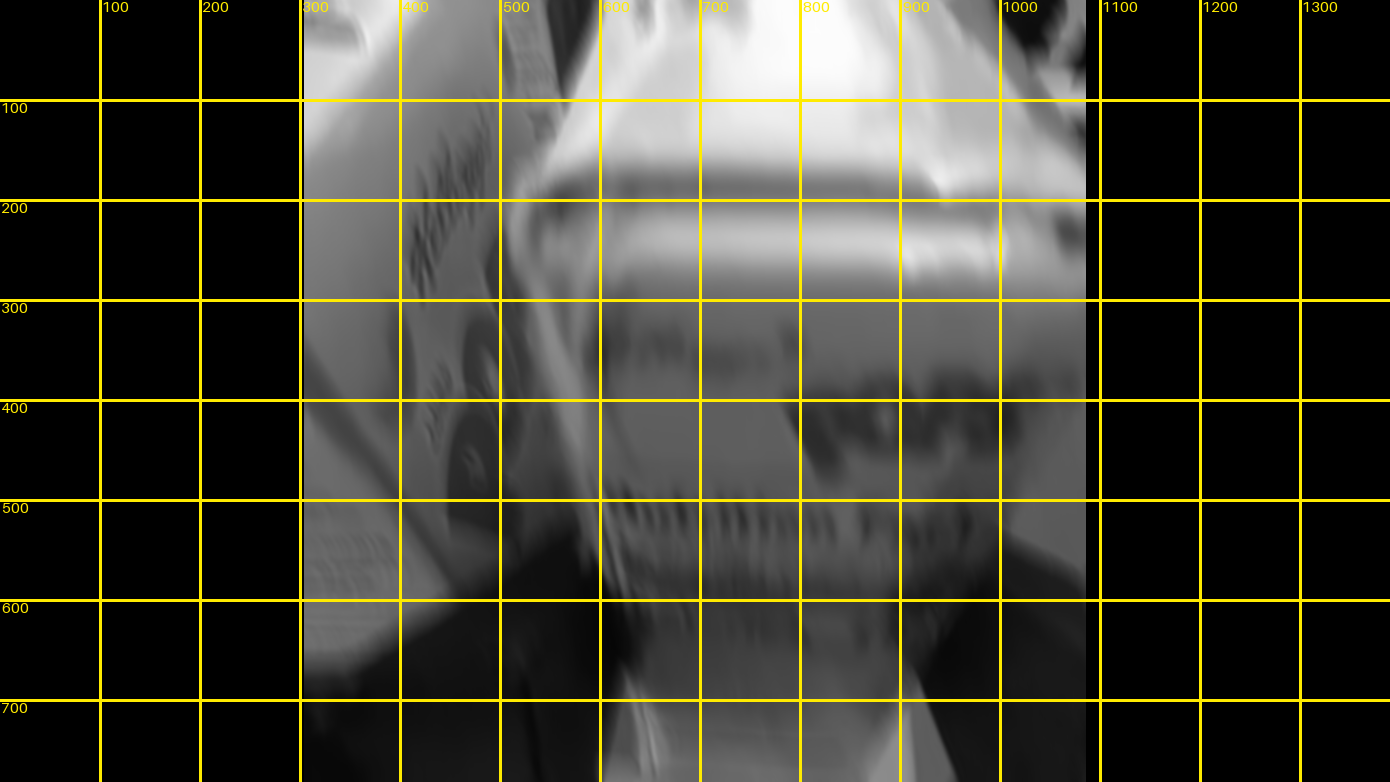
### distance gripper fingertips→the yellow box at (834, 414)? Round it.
Around 0.06 m

